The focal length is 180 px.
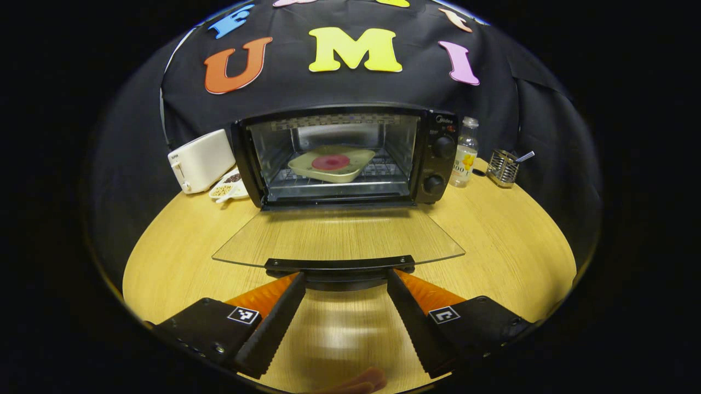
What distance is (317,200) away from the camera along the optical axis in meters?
0.296

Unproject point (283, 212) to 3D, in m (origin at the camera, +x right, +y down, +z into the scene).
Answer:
(-0.126, 0.028, 0.324)

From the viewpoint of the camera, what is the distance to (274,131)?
1.015ft

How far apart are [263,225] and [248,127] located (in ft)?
0.642

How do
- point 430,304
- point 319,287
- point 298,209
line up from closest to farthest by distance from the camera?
point 430,304, point 319,287, point 298,209

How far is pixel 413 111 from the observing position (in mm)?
203

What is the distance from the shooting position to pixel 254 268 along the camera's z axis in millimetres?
213

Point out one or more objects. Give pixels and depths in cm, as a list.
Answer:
- electric oven [342,155]: 37.4 cm
- tray [302,166]: 33.6 cm

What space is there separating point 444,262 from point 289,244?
236mm

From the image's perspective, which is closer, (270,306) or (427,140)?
(270,306)

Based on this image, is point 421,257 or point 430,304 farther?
point 421,257

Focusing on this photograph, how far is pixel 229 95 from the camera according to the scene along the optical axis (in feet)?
1.449

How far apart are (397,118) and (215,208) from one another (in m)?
0.442

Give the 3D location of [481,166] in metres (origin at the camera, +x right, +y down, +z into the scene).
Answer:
(0.479, -0.137, 0.484)

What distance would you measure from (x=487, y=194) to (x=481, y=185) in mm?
47

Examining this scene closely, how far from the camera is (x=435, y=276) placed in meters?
0.192

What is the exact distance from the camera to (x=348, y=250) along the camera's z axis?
0.799 feet

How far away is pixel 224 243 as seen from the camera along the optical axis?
0.820 feet
